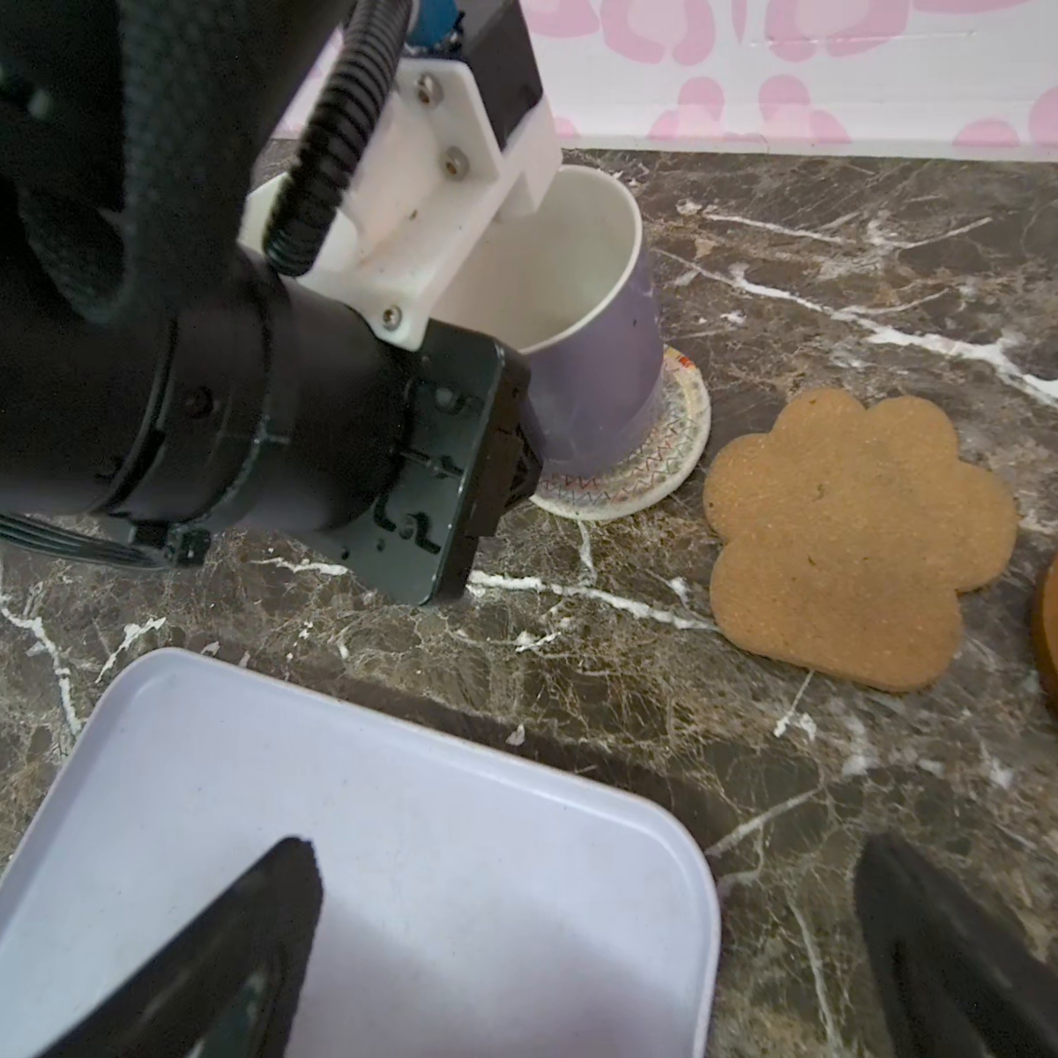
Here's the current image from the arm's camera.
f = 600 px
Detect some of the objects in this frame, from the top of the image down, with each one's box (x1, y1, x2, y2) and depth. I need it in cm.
- round patterned coaster: [533, 348, 711, 521], 27.8 cm
- paw-shaped cork coaster: [704, 390, 1017, 690], 23.8 cm

